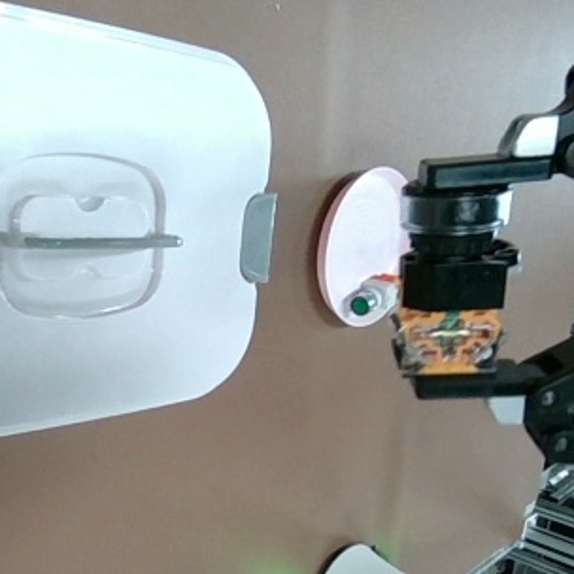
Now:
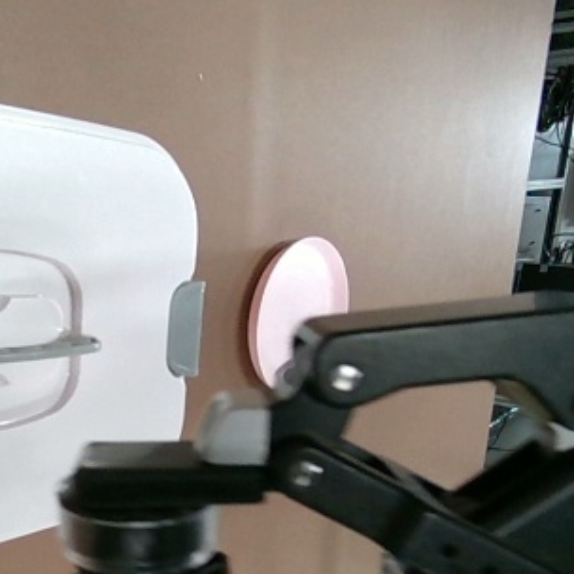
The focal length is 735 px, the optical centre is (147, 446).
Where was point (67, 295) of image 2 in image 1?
[152, 199]
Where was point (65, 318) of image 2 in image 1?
[150, 219]
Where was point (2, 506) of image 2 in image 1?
[93, 387]
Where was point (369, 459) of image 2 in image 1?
moved
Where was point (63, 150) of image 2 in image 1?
[152, 65]
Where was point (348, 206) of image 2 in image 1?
[420, 138]
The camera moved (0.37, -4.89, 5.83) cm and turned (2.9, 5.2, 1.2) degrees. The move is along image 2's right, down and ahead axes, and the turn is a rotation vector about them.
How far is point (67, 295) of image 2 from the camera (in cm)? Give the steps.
Match in image 1: (152, 199)
Lens distortion: small
With the camera's turn undone = (152, 199) rotated by (-2.9, -5.2, -1.2) degrees = (81, 240)
Shift in y = 240 - 295 = -55 px
Pixels from centre = 240 - 446 = -206 px
Depth = (focal length × move down - pixels from centre × move ahead) / shift = (735 × (-4.89) - (-206) × 5.83) / (-55) = (-3594.15 - (-1200.98)) / (-55) = -2393.17 / (-55) = 43.5 cm
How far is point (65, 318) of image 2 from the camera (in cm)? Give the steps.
Match in image 1: (150, 219)
Lens distortion: small
With the camera's turn undone = (150, 219) rotated by (-2.9, -5.2, -1.2) degrees = (79, 259)
Shift in y = 259 - 318 = -59 px
Pixels from centre = 259 - 446 = -187 px
Depth = (focal length × move down - pixels from centre × move ahead) / shift = (735 × (-4.89) - (-187) × 5.83) / (-59) = (-3594.15 - (-1090.21)) / (-59) = -2503.94 / (-59) = 42.4 cm
